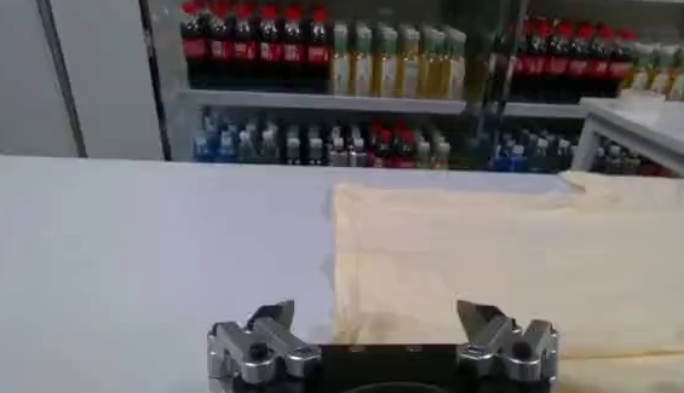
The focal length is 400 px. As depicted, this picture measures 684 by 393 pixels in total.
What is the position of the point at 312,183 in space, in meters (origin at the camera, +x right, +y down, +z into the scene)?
(-0.036, -0.016, 0.503)

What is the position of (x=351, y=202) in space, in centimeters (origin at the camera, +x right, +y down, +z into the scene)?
(1.2, 0.7, 45.9)

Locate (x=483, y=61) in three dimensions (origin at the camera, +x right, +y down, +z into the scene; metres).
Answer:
(0.418, -0.398, 1.175)

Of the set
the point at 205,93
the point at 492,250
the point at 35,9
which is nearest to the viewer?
the point at 492,250

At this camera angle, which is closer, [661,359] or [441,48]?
[661,359]

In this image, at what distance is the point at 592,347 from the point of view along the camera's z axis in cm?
27.5

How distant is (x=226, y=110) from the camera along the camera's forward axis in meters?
1.460

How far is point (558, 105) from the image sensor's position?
1280mm

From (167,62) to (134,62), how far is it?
0.731 meters

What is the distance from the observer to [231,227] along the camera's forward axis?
0.399m

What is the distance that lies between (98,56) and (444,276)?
6.191 ft

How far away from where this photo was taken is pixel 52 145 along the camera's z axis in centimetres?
186.8

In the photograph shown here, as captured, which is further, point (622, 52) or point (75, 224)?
point (622, 52)

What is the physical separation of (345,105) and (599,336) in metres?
1.041

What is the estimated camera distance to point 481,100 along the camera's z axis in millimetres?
1199

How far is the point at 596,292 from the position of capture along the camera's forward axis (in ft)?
1.098

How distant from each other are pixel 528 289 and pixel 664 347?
0.322ft

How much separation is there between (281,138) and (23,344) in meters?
1.112

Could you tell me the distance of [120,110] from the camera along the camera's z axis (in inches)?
71.51

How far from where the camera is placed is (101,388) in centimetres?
23.1

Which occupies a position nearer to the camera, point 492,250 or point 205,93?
point 492,250

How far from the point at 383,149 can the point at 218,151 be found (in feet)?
1.747

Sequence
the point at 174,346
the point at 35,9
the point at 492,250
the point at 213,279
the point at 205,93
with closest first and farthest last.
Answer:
the point at 174,346 → the point at 213,279 → the point at 492,250 → the point at 205,93 → the point at 35,9
